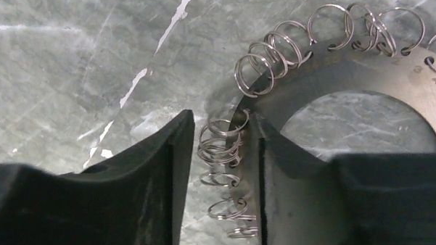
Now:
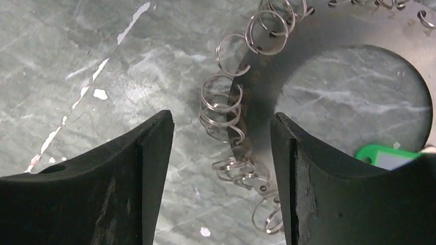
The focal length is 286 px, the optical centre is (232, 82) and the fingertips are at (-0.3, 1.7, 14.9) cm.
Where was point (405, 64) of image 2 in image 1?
[411, 115]
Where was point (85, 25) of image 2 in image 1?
[92, 91]
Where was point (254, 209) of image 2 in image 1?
out of view
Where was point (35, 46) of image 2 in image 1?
[51, 111]
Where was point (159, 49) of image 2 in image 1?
[157, 111]
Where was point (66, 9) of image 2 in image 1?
[75, 77]
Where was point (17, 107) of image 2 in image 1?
[36, 166]
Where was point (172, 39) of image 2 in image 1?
[168, 101]
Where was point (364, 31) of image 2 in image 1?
[366, 77]
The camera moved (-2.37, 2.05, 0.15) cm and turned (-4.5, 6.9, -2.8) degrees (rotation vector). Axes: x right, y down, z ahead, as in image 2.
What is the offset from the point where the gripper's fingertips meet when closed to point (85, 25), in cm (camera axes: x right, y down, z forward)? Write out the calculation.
Match in image 1: (92, 91)
Lens distortion: small
Corrected for the turn = (92, 91) rotated by (4.5, -6.9, 2.8) degrees = (46, 60)
Shift in x = 46 - 85 = -39 px
Pixels from centre = 46 - 232 = -186 px
Depth = (focal length * move right - pixels from centre * move ahead) / shift = (286 * (-2.37) - (-186) * 0.15) / (-39) = (-677.82 - (-27.9)) / (-39) = -649.92 / (-39) = 16.7 cm
Right of the camera = (x - centre x) * depth / focal length = (85 - 232) * 16.7 / 286 = -8.6 cm
Down from the camera = (y - centre y) * depth / focal length = (25 - 82) * 16.7 / 286 = -3.3 cm
From the fingertips = (right, down, depth) - fingertips = (-8.6, -3.3, 16.7) - (-0.3, 1.7, 14.9) = (-8.3, -5.0, 1.8) cm
Between the fingers? no
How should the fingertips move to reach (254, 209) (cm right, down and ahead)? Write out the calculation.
Match in image 1: out of view, so can't triangulate
Estimated depth ≈ 18.1 cm
Right of the camera = (x - centre x) * depth / focal length = (254 - 232) * 18.1 / 286 = 1.4 cm
Down from the camera = (y - centre y) * depth / focal length = (209 - 82) * 18.1 / 286 = 8.0 cm
From the fingertips = (right, down, depth) - fingertips = (1.4, 8.0, 18.1) - (-0.3, 1.7, 14.9) = (1.7, 6.3, 3.2) cm
Between the fingers? no
